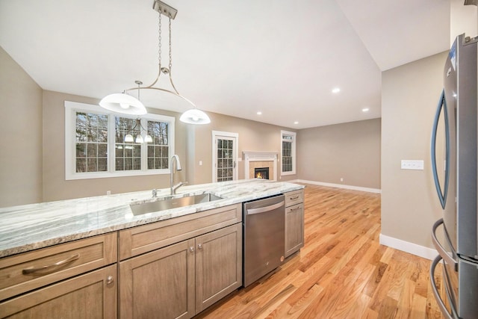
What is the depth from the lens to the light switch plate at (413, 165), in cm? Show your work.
Opposite edges: (400, 164), (424, 164)
Physical span across the line of sight ≈ 31.3 cm
Span in the image = 424 - 400 = 24 px
Focal length ≈ 160 px
Distance = focal length · physical span / span in the image = 160 · 31.3 / 24 = 208.7 cm
